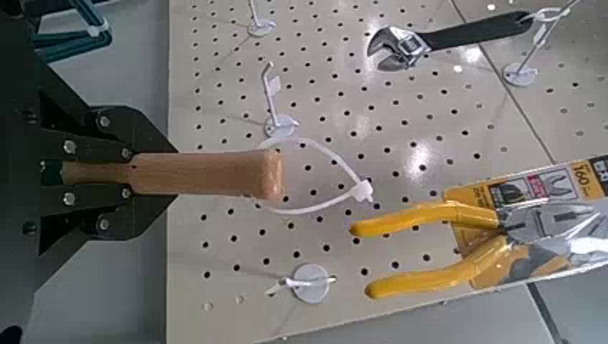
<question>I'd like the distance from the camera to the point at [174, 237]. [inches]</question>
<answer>12.3 in</answer>
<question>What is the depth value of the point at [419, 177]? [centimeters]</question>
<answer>31.5 cm</answer>
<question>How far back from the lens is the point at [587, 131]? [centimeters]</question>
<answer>31.9 cm</answer>
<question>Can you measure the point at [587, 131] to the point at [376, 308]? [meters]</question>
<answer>0.286 m</answer>
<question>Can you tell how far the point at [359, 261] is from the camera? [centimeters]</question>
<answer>28.5 cm</answer>
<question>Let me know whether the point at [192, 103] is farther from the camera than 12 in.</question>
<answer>Yes</answer>
